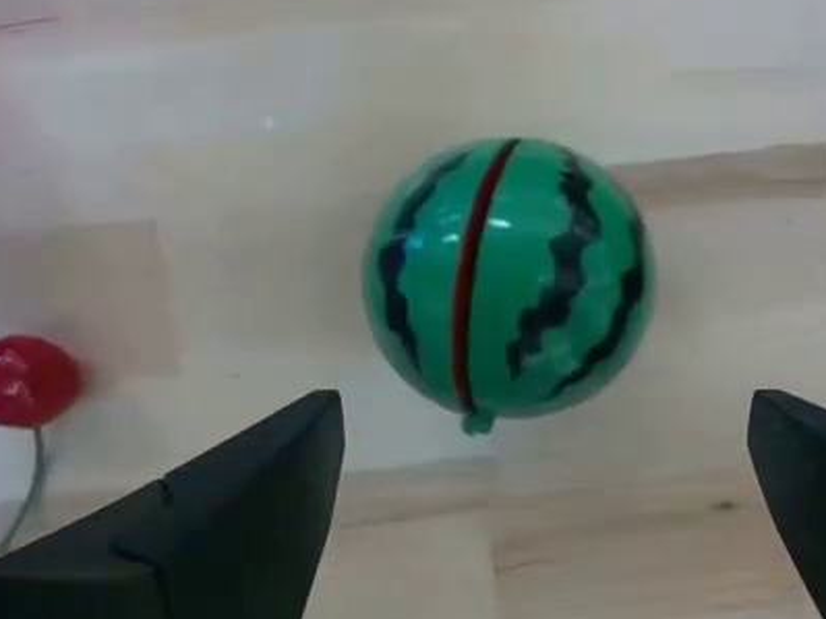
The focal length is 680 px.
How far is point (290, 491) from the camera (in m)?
0.08
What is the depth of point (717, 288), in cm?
18.2
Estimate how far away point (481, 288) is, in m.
0.12
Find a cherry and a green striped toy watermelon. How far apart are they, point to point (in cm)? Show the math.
Cherry: pixel (23, 377), depth ≈ 16.5 cm
Green striped toy watermelon: pixel (508, 263), depth ≈ 12.4 cm
Offset across the image ≈ 12.3 cm
Depth offset = 16.5 − 12.4 = 4.1 cm
Total distance = √(offset across the image² + depth offset²) = √(12.3² + 4.1²) = 13.0 cm
